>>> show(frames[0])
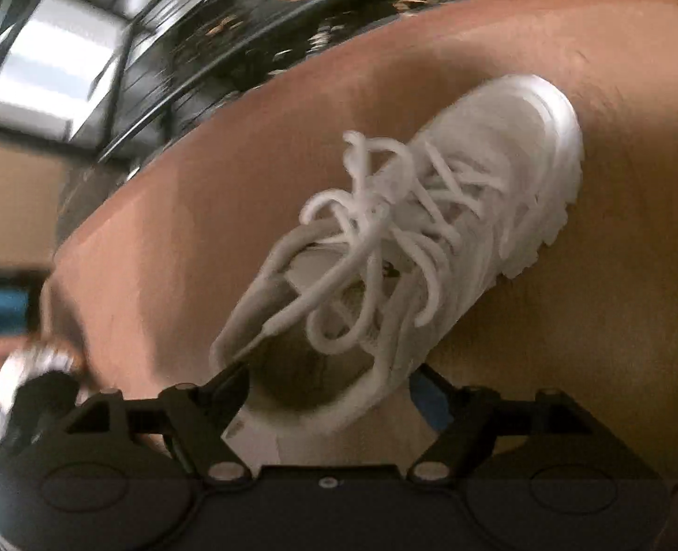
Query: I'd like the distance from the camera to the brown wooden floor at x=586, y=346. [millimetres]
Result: It's roughly 176 mm from the lens.
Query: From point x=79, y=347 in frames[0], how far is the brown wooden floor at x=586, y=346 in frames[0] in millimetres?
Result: roughly 650 mm
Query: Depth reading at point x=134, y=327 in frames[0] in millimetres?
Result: Roughly 382 mm.
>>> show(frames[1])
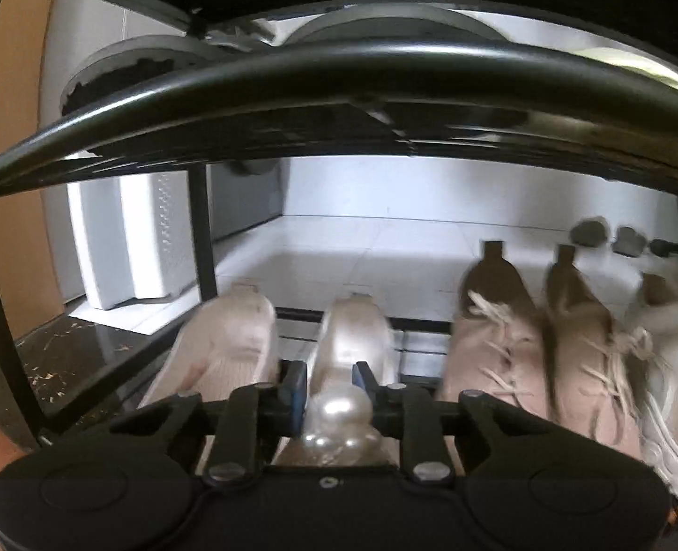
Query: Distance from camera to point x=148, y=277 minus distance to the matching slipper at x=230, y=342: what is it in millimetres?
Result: Close to 329 mm.
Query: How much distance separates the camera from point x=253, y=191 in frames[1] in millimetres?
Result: Its depth is about 1276 mm.
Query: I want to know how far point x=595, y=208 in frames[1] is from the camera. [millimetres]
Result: Looks like 1215 mm.
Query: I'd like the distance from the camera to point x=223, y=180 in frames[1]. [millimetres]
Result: That's 1070 mm.
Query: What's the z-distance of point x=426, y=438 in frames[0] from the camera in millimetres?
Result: The camera is 217 mm from point x=426, y=438 in frames[0].
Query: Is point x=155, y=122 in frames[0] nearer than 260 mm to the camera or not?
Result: no
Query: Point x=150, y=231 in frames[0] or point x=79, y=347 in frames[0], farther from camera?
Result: That would be point x=79, y=347 in frames[0].
